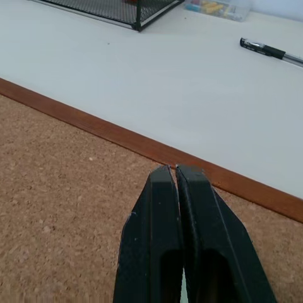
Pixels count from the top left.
Find the distance between the point at (167, 201) and the camera. Use inches. Digits only.
2.8
Tell me how much more distant the point at (75, 209) is than the point at (225, 218). Use inches. Digits only.
3.3
Tell me if the point at (205, 120) is nearer to the camera than 20 inches. Write 1 for yes and 0 for no.
1
How far away from the viewer does the point at (85, 263) sit in inches? Digits only.
5.2
what depth is the point at (289, 129) at
Use inches. Digits only.
9.2
what depth is the point at (51, 139) at
Use inches. Digits only.
7.6
